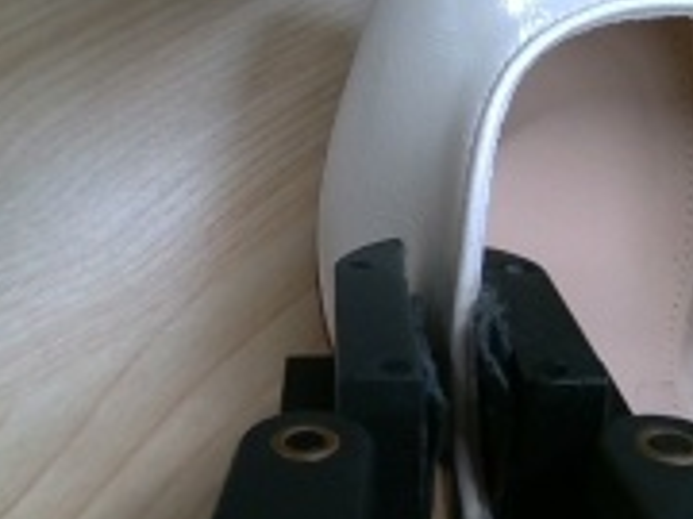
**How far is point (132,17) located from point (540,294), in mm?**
about 104mm

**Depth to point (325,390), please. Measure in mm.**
about 91mm

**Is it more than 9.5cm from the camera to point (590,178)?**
yes

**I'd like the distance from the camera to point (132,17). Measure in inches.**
about 6.4in

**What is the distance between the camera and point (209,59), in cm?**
about 16.7cm

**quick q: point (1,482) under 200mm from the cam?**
yes

